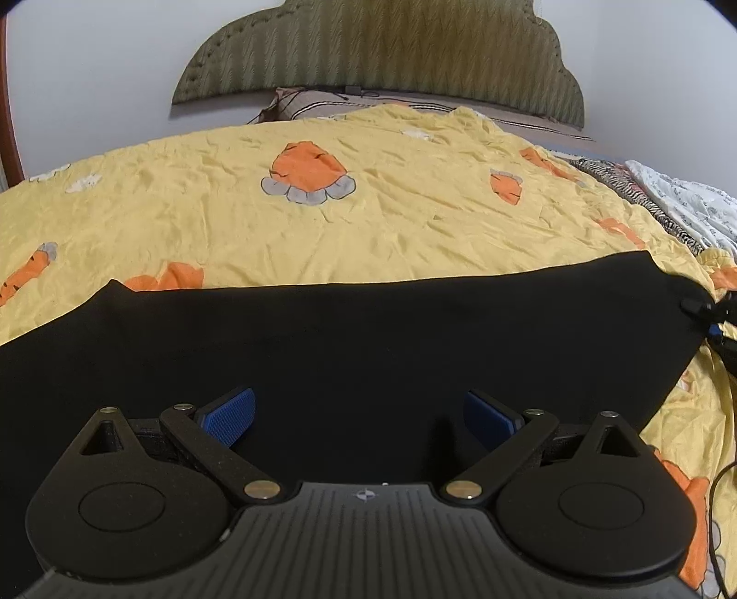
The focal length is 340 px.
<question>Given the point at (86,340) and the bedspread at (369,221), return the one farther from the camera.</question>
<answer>The bedspread at (369,221).</answer>
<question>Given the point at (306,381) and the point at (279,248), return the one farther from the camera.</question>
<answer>The point at (279,248).</answer>
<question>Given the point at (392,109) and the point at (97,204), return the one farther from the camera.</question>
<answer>The point at (392,109).</answer>
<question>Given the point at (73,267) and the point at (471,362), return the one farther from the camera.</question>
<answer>The point at (73,267).</answer>
